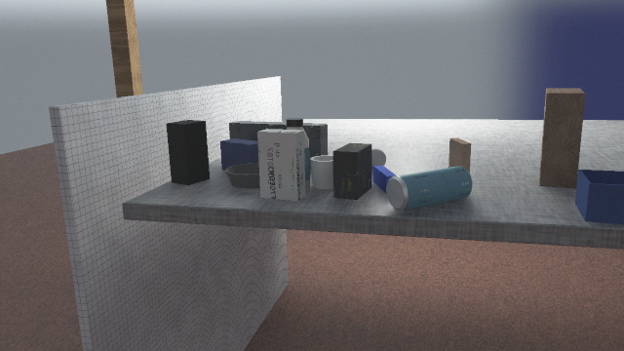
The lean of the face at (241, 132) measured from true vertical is 0 deg.
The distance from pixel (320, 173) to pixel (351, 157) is 0.095 m.
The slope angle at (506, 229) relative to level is 90 deg.
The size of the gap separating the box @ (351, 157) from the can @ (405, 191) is 0.056 m.
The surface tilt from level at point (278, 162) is 90 deg.
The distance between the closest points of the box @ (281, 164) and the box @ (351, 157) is 0.049 m.
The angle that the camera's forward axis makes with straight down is 77 deg.
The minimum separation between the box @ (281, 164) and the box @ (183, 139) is 0.172 m.
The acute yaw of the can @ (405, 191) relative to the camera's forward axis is 63 deg.
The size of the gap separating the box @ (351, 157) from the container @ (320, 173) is 0.014 m.
